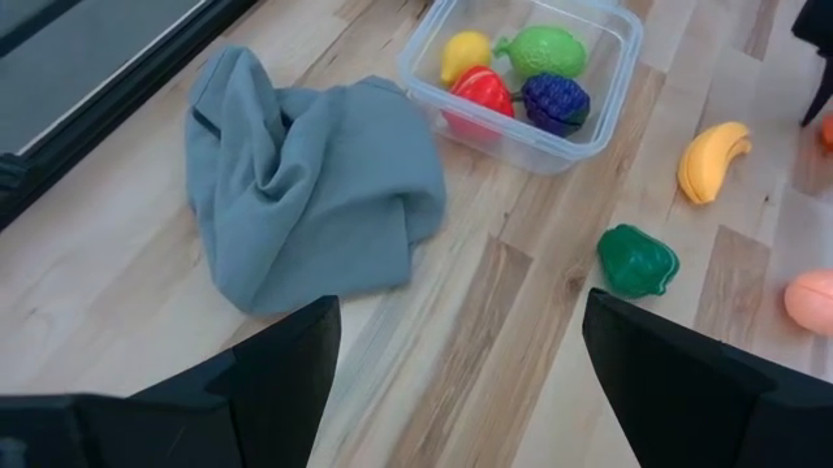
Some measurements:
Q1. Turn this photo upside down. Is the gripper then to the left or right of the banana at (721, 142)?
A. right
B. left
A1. A

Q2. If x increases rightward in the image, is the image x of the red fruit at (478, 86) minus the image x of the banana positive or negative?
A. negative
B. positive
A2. A

